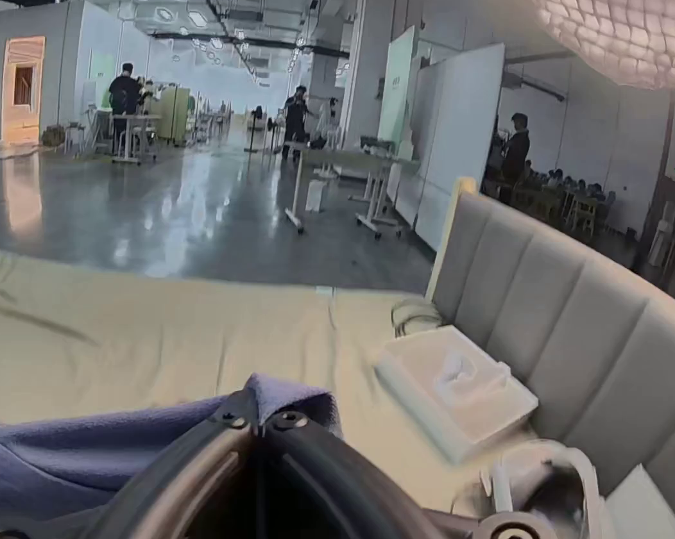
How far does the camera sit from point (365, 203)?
471.7 cm.

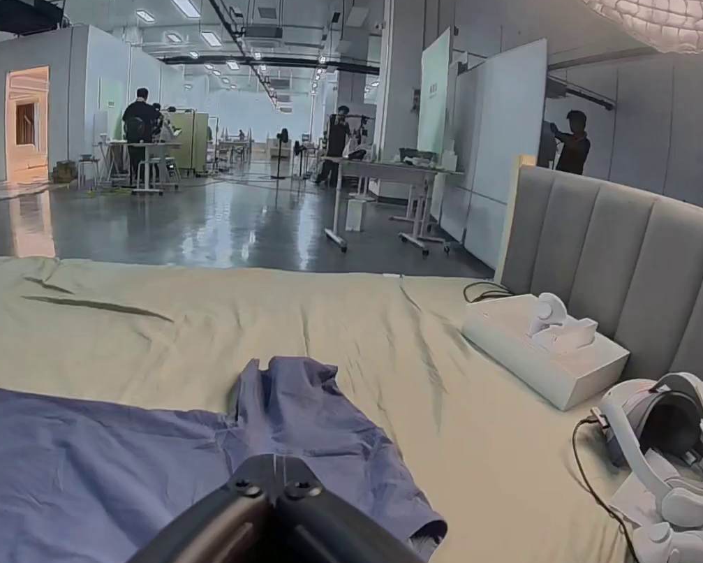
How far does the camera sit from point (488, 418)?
54.5 cm.

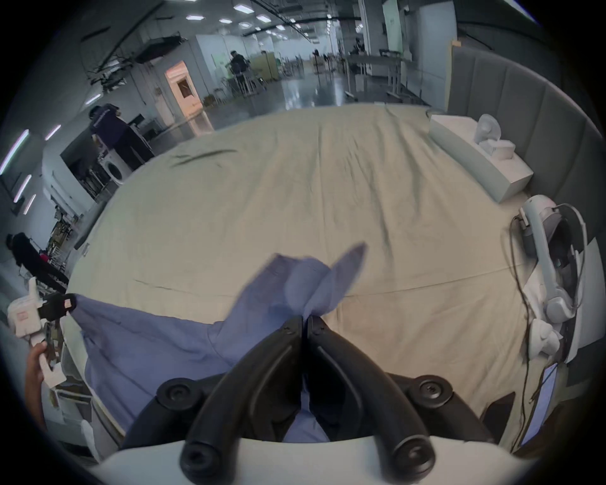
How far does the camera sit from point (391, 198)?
27.5 cm.

